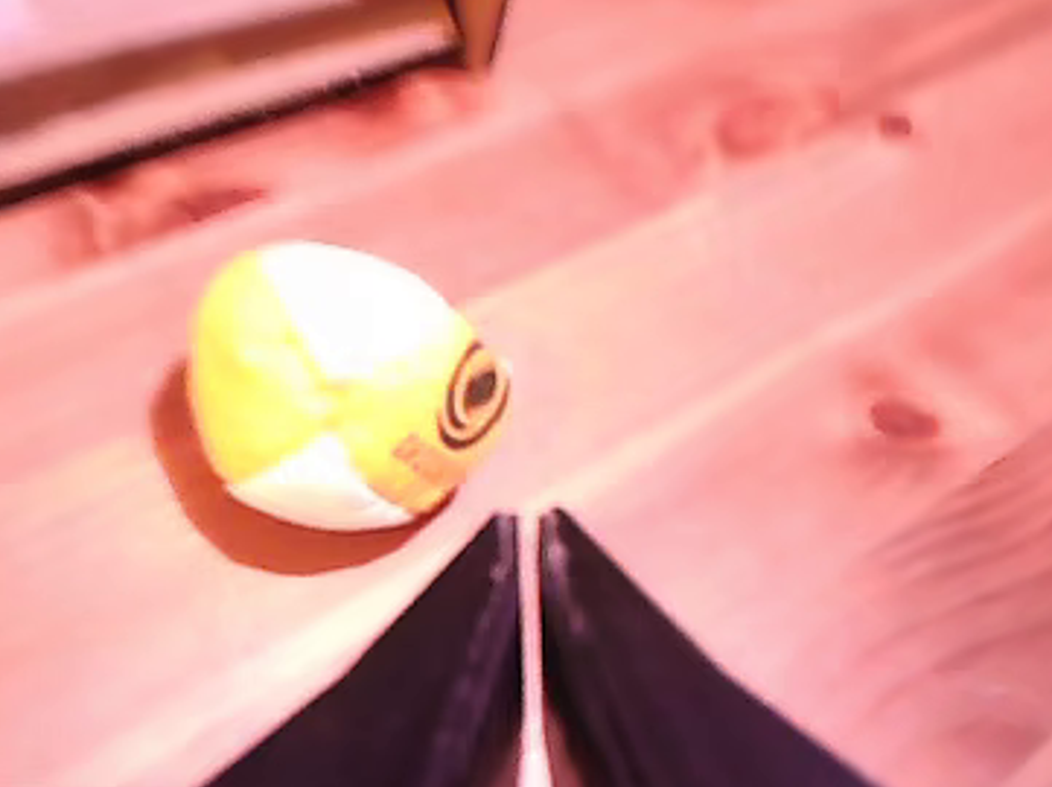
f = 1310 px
Give a pixel on the footbag, and its distance along the optical axis in millimeters.
Answer: (339, 386), 219 millimetres
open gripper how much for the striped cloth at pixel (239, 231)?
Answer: I can't find the striped cloth in this picture.
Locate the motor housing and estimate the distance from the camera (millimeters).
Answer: No motor housing in view, so I can't say.
